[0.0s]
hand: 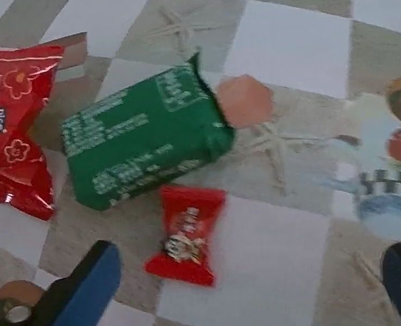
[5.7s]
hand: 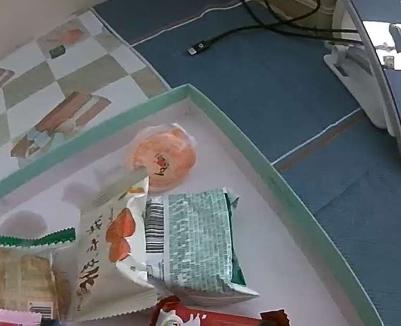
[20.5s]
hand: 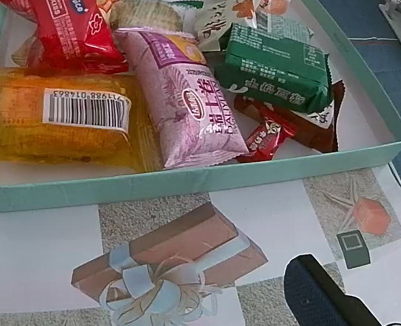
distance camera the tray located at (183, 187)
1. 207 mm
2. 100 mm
1
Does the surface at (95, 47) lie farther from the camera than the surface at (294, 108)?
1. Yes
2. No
2
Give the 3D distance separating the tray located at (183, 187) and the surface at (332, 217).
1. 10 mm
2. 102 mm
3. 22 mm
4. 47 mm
2
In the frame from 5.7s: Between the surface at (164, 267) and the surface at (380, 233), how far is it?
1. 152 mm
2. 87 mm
1
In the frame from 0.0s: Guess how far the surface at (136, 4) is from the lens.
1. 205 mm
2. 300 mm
1
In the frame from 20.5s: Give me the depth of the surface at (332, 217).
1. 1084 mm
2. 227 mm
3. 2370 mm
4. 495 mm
2
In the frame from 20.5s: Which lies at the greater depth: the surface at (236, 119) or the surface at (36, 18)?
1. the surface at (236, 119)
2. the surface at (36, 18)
1
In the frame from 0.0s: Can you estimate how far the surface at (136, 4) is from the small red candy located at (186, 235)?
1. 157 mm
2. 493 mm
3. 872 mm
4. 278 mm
1
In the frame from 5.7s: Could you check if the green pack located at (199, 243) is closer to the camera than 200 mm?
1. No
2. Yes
2
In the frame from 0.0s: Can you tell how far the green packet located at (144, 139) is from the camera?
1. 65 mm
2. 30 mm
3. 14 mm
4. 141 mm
4
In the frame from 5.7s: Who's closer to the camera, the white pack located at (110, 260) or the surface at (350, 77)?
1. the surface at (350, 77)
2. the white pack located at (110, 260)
2
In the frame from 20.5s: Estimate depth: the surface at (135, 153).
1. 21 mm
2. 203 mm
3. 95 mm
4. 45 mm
2
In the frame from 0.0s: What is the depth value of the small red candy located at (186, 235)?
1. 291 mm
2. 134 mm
2
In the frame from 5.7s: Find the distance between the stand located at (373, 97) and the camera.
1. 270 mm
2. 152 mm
1
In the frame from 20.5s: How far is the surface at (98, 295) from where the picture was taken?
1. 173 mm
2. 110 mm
1
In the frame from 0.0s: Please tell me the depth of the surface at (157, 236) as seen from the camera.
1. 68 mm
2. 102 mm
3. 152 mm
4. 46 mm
3
